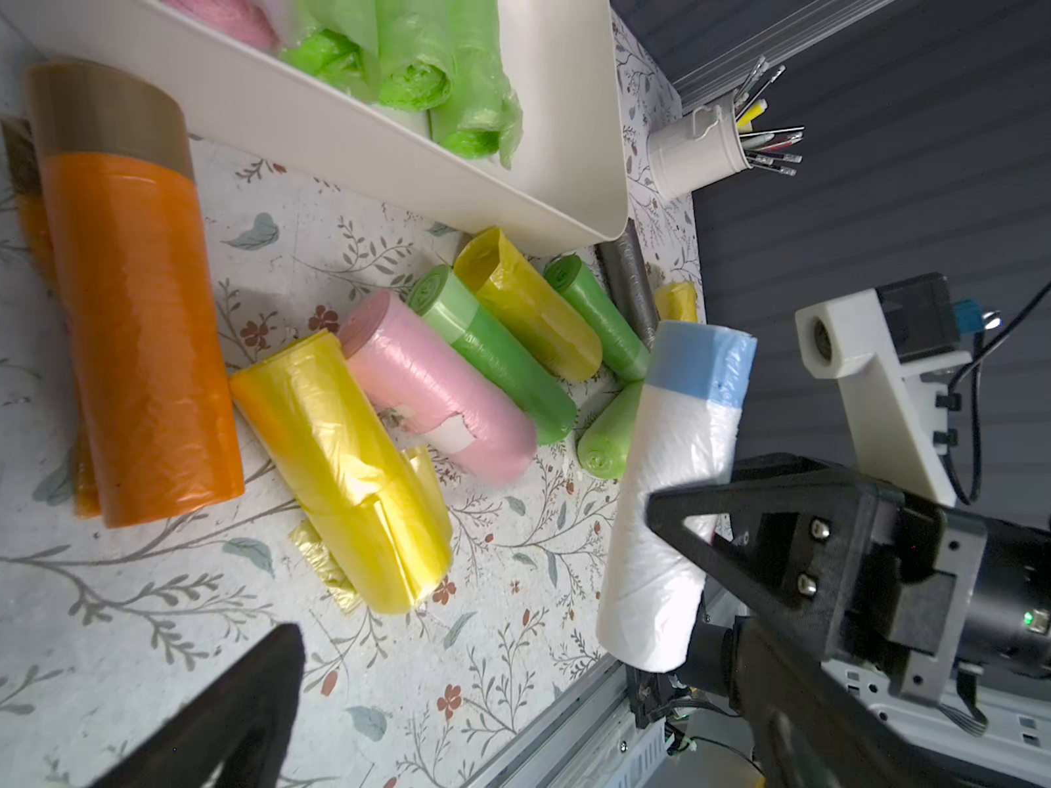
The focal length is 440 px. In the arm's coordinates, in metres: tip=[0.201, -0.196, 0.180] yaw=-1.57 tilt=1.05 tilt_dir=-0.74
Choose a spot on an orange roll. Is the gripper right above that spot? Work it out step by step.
Orange roll: at (109, 127)
Going straight down, the gripper lands at: (244, 571)
Error right in the image ~ -0.073 m
Error up in the image ~ 0.144 m
Image right, in the arm's axes = (cos(yaw), sin(yaw)) = (cos(-1.57), sin(-1.57)) = (0.001, -1.000)
Image up, in the arm's axes = (-sin(yaw), cos(yaw)) = (1.000, 0.001)
Move = error right * image right + error up * image up = -0.073 * (0.001, -1.000) + 0.144 * (1.000, 0.001) = (0.144, 0.073) m
Goal = tip + move = (0.201, -0.196) + (0.144, 0.073) = (0.345, -0.123) m
Distance to move = sqrt(0.144**2 + 0.073**2) = 0.161 m
Lined up (within 0.02 m)? 0.161 >= 0.02, so no
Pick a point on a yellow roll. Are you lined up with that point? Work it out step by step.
Yellow roll: at (368, 490)
Going straight down, the gripper lands at: (244, 571)
Error right in the image ~ 0.030 m
Error up in the image ~ 0.033 m
Image right, in the arm's axes = (cos(yaw), sin(yaw)) = (cos(-1.57), sin(-1.57)) = (0.001, -1.000)
Image up, in the arm's axes = (-sin(yaw), cos(yaw)) = (1.000, 0.001)
Move = error right * image right + error up * image up = 0.030 * (0.001, -1.000) + 0.033 * (1.000, 0.001) = (0.033, -0.030) m
Goal = tip + move = (0.201, -0.196) + (0.033, -0.030) = (0.234, -0.226) m
Distance to move = sqrt(0.033**2 + (-0.030)**2) = 0.045 m
Lined up (within 0.02 m)? 0.045 >= 0.02, so no
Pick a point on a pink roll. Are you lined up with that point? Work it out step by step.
Pink roll: at (411, 373)
Going straight down, the gripper lands at: (244, 571)
Error right in the image ~ 0.050 m
Error up in the image ~ 0.088 m
Image right, in the arm's axes = (cos(yaw), sin(yaw)) = (cos(-1.57), sin(-1.57)) = (0.001, -1.000)
Image up, in the arm's axes = (-sin(yaw), cos(yaw)) = (1.000, 0.001)
Move = error right * image right + error up * image up = 0.050 * (0.001, -1.000) + 0.088 * (1.000, 0.001) = (0.088, -0.050) m
Goal = tip + move = (0.201, -0.196) + (0.088, -0.050) = (0.289, -0.246) m
Distance to move = sqrt(0.088**2 + (-0.050)**2) = 0.101 m
Lined up (within 0.02 m)? 0.101 >= 0.02, so no
